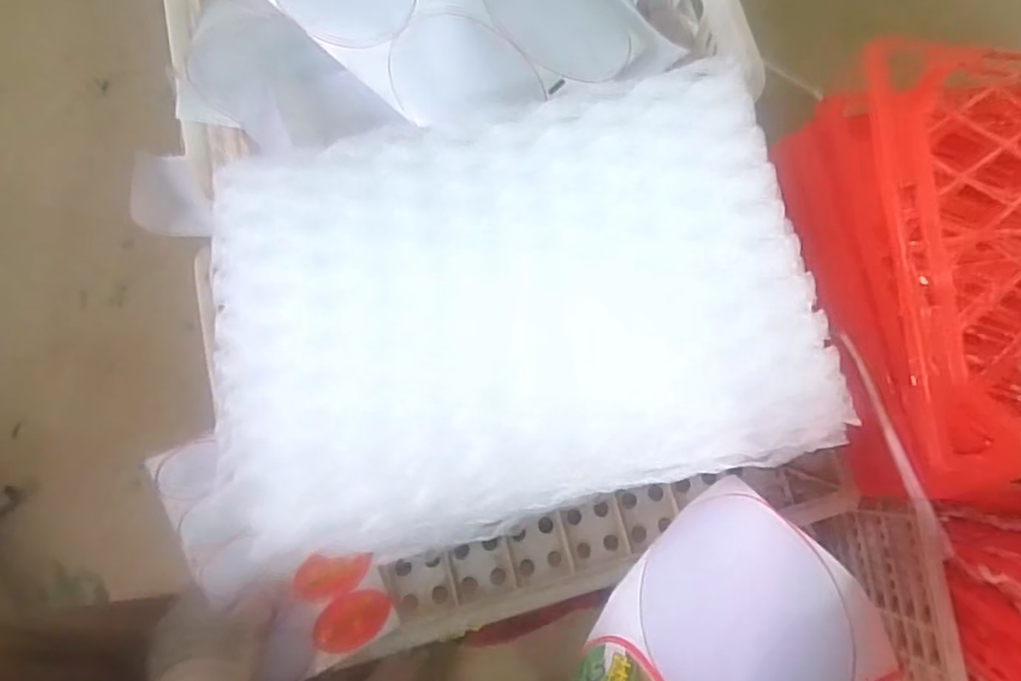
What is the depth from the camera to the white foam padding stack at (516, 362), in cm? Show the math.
Opposite edges: (180, 526), (844, 382)
Actual size across the view ≈ 43.0 cm
Apparent size = √((844 − 180)² + (526 − 382)²) = 679 px
Focal length ≈ 670 px
Depth = focal length × actual size ÷ apparent size = 670 × 43.0 ÷ 679 = 42.4 cm
